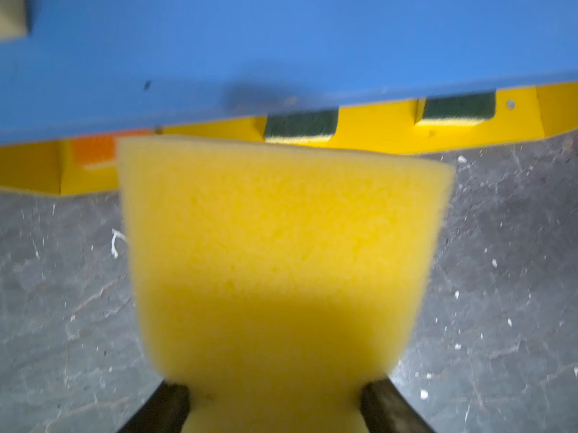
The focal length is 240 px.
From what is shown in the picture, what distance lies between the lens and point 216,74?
104 mm

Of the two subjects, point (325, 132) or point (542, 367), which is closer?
point (325, 132)

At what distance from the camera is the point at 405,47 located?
0.366 ft

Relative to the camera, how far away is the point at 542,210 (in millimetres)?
270

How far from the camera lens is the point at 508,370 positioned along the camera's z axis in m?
0.261

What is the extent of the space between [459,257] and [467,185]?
0.234 ft

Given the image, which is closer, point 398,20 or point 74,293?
point 398,20

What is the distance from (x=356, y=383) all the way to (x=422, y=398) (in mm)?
249

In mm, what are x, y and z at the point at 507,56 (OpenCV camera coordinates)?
(101, -70, 115)

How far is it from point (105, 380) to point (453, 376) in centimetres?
33.9

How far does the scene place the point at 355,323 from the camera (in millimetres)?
64

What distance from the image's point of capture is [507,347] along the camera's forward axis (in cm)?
26.2

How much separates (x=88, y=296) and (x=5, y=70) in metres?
0.202

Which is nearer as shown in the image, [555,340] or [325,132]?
[325,132]

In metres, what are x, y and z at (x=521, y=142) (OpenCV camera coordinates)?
(0.249, -0.075, 0.272)

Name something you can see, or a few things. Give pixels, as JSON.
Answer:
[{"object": "yellow sponge", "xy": [282, 244]}]

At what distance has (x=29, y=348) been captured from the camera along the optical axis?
8.83 inches

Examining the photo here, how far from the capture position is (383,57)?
11.1 centimetres
